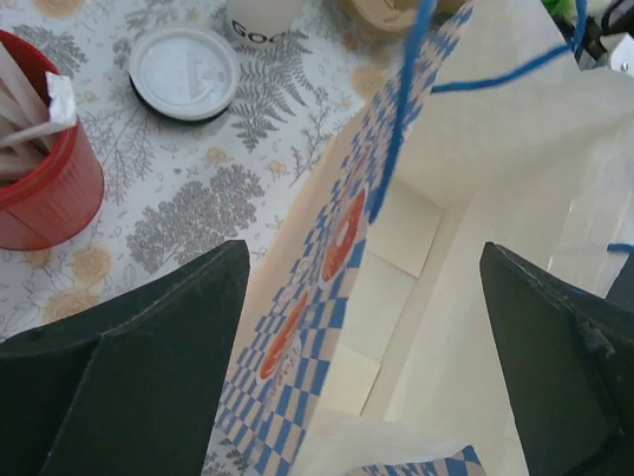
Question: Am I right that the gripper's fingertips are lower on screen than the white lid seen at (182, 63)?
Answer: Yes

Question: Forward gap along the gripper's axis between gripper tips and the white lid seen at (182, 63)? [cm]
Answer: 28.3 cm

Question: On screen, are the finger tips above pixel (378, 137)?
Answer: No

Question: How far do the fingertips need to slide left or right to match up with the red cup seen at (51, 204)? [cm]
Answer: Left by 20.3 cm

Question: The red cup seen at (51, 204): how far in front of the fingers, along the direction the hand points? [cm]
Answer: 10.1 cm

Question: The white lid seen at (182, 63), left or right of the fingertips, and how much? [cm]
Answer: Left by 17.2 cm

